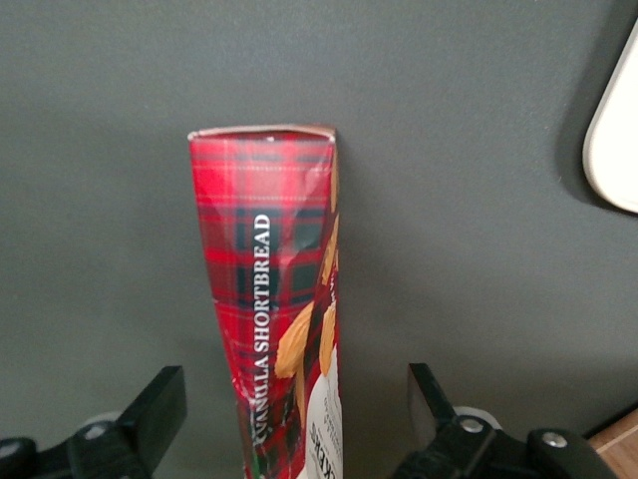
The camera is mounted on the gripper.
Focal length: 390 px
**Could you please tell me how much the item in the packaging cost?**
Sorry, the photo can't show that.

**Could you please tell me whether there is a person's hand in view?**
No, there isn't.

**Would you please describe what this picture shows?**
A red plaid package labelled as shortbread, with almonds pictured on it, is in front of a plain grey surface, with black gripper fingers at the bottom and part of a white object at the right edge.

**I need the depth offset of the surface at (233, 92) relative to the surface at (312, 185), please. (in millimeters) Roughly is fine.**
93 mm

